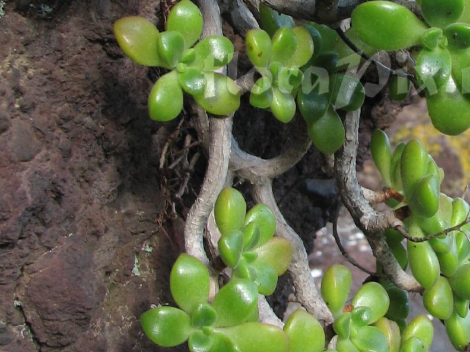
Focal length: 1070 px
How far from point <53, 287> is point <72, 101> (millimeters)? ~75 millimeters
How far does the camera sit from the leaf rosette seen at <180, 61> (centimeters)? ~39.7 centimeters
